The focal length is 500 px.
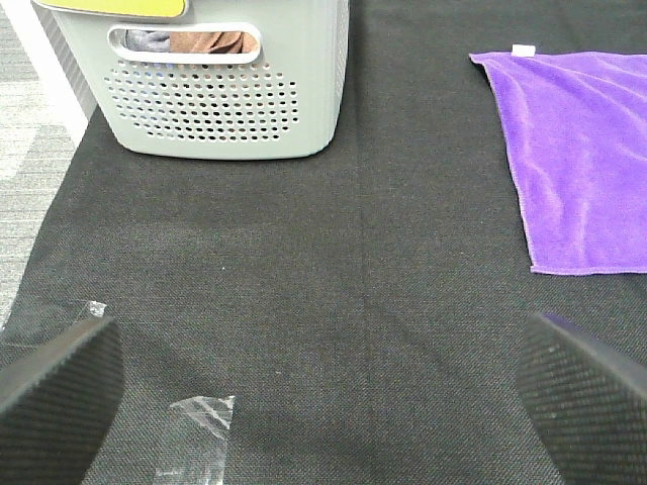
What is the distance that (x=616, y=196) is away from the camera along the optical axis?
469mm

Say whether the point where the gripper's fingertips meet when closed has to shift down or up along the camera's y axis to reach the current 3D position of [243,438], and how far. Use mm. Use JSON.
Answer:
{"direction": "down", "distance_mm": 115}

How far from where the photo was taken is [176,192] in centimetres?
48.2

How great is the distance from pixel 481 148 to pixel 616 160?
12.9 cm

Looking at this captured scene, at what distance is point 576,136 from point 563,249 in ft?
0.49

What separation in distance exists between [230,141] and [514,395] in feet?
1.06

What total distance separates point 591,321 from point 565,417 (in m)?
0.33

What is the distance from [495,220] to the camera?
455 millimetres

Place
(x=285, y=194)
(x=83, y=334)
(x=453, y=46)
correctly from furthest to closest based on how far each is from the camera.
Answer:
(x=453, y=46) > (x=285, y=194) > (x=83, y=334)

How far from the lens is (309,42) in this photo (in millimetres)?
396

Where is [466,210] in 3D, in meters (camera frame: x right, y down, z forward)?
(0.134, -0.009, 0.463)

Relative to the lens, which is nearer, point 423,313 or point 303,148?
point 423,313

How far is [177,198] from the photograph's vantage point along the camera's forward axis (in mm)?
477

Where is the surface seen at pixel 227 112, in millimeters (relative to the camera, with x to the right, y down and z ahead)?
(-84, -97, 450)

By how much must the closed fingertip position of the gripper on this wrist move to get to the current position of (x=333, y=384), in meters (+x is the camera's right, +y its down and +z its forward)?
(0.008, 0.087, 0.240)

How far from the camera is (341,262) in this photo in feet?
1.41

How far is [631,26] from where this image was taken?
0.66 metres

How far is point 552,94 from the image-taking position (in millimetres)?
562

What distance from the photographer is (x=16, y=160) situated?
1.51 meters

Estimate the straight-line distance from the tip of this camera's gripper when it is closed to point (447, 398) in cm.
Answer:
26.7

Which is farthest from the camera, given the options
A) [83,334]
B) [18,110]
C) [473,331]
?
[18,110]

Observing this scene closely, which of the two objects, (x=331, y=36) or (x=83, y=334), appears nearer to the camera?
(x=83, y=334)

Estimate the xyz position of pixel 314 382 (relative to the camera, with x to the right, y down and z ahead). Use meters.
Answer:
(-0.005, 0.117, 0.362)

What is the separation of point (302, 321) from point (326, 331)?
20mm

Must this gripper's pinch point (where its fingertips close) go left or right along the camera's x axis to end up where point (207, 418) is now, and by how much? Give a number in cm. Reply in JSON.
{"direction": "left", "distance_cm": 7.9}

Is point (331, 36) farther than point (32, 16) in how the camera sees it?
No

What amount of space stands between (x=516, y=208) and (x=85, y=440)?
16.97 inches
